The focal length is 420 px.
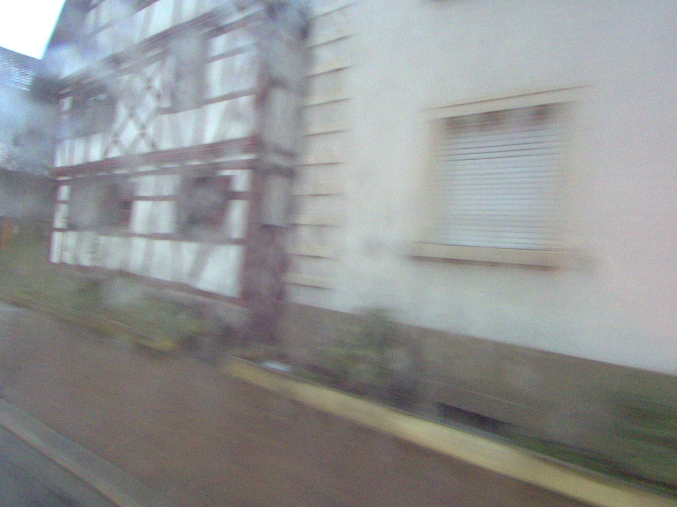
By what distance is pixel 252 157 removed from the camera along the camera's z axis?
648cm

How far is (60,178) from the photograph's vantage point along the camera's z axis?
10746 millimetres

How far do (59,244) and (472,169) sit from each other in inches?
413

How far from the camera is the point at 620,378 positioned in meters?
3.33

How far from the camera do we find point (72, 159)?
10135 mm

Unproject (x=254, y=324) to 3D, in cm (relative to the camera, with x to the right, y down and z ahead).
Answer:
(-127, 103, 619)

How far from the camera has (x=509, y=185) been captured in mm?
4129

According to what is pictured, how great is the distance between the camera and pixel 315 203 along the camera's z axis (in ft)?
17.4

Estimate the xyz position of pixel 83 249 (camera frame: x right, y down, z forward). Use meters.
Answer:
(-5.94, -0.10, 9.49)

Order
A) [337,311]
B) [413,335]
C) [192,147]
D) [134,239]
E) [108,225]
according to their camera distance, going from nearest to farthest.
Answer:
[413,335]
[337,311]
[192,147]
[134,239]
[108,225]

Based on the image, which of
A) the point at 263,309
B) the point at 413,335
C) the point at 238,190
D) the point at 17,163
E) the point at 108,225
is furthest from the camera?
the point at 17,163

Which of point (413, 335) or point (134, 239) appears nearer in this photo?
point (413, 335)

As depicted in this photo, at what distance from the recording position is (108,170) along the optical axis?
9085 millimetres

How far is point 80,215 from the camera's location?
967 cm

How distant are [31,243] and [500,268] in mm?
13225

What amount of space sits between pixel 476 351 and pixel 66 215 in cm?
1060

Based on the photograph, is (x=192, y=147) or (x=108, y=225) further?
(x=108, y=225)

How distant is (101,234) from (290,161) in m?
5.10

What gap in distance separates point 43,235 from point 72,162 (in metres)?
2.64

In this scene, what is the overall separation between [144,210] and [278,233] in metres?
3.38

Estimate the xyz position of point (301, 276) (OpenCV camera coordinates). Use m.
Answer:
(-0.47, 0.29, 5.34)

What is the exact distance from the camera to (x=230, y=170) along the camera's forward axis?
6748mm

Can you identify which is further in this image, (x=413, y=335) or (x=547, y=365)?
(x=413, y=335)
